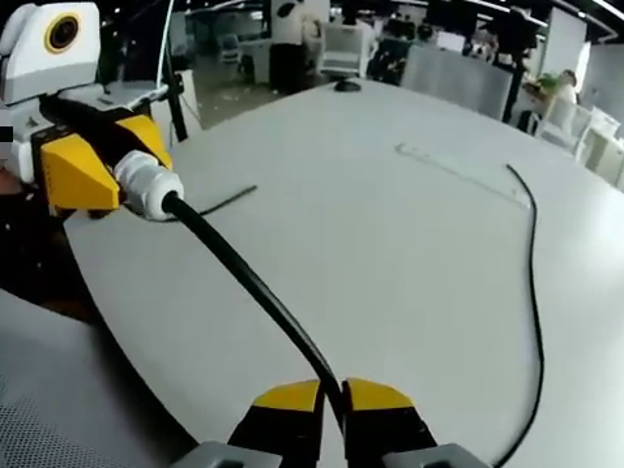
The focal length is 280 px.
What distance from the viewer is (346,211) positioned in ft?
1.29

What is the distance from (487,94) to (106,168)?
1.20 metres

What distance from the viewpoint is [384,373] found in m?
0.22

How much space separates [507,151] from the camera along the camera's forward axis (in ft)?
1.96

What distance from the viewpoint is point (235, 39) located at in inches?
139.18

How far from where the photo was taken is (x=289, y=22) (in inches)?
107.91

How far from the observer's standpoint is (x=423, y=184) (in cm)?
44.9

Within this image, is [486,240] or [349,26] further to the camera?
[349,26]

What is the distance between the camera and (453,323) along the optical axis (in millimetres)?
257

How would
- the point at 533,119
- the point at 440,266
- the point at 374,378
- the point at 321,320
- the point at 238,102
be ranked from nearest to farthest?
the point at 374,378
the point at 321,320
the point at 440,266
the point at 533,119
the point at 238,102

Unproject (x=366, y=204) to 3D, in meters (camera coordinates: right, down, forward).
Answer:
(0.081, -0.045, 0.406)

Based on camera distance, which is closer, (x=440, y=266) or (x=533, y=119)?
(x=440, y=266)

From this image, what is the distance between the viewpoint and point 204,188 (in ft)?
1.46

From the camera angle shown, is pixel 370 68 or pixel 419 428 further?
pixel 370 68

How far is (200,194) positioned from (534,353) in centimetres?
52.6

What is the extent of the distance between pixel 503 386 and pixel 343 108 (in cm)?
75.9

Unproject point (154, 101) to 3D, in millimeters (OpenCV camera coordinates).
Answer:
(-352, -300, 493)

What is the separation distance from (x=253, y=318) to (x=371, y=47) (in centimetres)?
301.3

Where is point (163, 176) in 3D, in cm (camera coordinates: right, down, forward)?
(-5.6, -2.2, 9.3)

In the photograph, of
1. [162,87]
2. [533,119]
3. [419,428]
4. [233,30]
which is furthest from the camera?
[233,30]

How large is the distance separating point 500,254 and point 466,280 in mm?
90

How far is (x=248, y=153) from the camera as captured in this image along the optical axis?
0.53m

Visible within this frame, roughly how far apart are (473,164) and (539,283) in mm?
322
